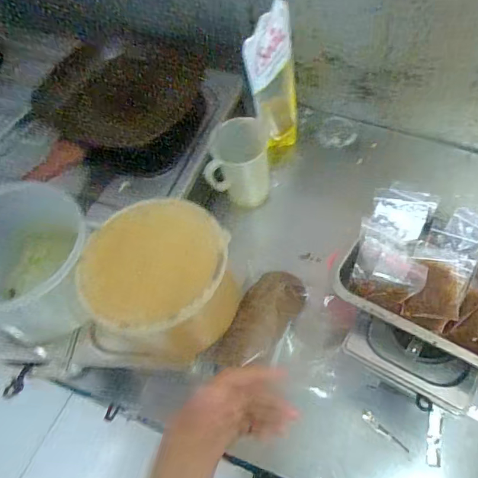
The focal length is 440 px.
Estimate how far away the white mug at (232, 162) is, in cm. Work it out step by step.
Edge pixels: (240, 116), (240, 207)
Real size ≈ 16.0 cm
Size in pixels = 207 − 116 = 91 px
Depth = focal length × real size / size in pixels = 440 × 16.0 / 91 = 77.4 cm
